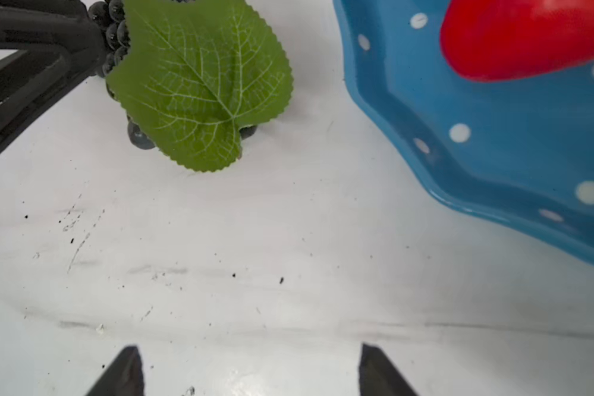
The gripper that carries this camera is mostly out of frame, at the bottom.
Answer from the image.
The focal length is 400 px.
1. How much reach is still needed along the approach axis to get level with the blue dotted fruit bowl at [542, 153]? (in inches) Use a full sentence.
The gripper's remaining advance to be level with the blue dotted fruit bowl at [542, 153] is 2.5 inches.
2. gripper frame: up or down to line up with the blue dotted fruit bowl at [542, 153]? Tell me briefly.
Go up.
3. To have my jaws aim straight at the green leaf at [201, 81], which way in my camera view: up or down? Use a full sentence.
The gripper, to aim squarely at the green leaf at [201, 81], must move in the image up.
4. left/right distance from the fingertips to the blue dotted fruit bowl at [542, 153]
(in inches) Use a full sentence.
The horizontal offset in the image from the tool tip to the blue dotted fruit bowl at [542, 153] is 4.0 inches right.
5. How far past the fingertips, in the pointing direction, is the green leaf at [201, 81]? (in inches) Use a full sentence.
Projected onto the approach axis, the distance from the fingertips to the green leaf at [201, 81] comes to 3.2 inches.
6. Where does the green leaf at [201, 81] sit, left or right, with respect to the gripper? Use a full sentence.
Aligning the TCP with the green leaf at [201, 81] requires a shift to the left.
